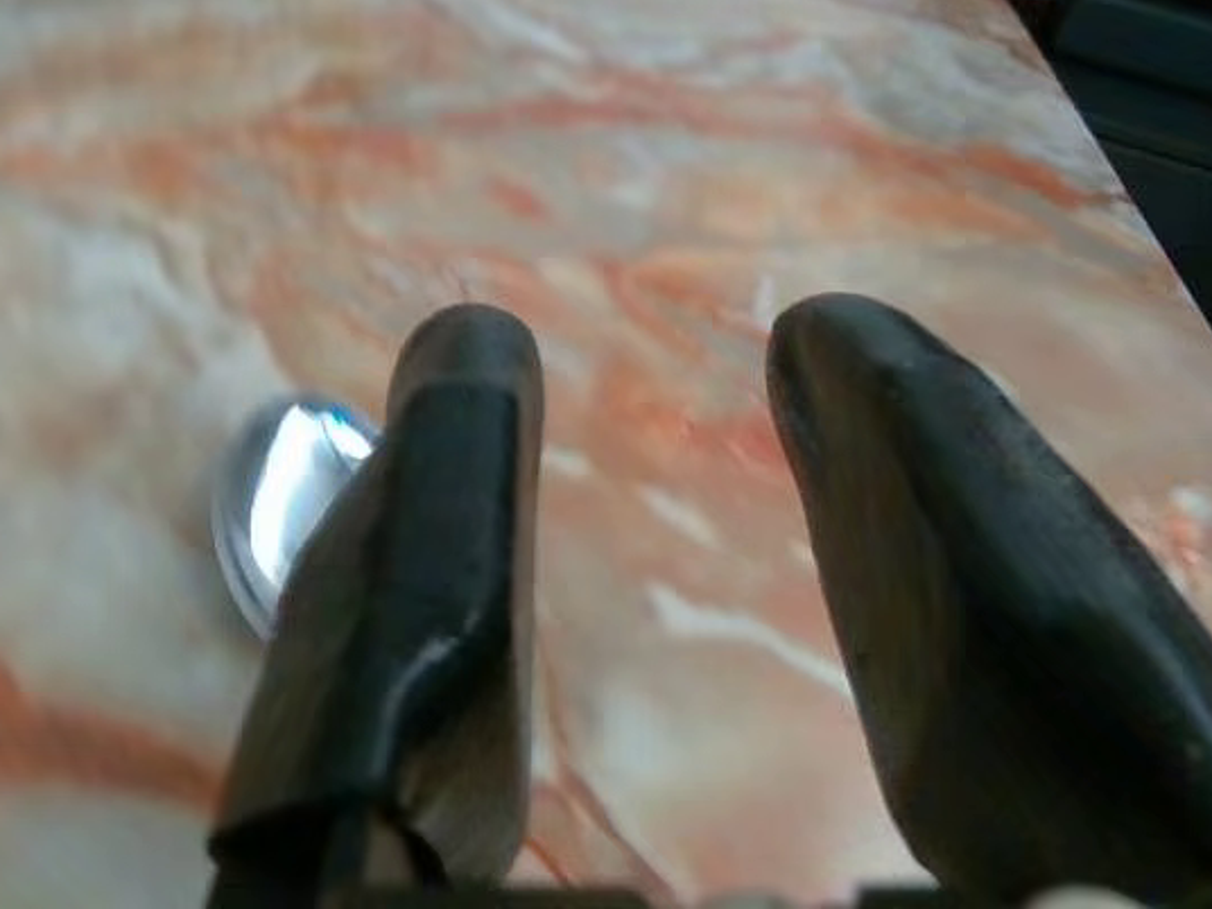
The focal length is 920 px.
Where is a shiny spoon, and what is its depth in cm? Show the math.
Location: (279, 498)
Edges: (226, 582), (328, 400)
Size in the image = sqrt((328 - 226)**2 + (582 - 400)**2) = 209 px
Actual size ~ 4.3 cm
Distance from the camera = focal length * actual size / size in the image = 920 * 4.3 / 209 = 18.9 cm
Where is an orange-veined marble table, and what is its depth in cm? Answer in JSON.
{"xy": [756, 163], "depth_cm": 37.8}
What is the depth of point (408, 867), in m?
0.065
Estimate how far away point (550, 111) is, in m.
0.379
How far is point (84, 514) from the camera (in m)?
0.187
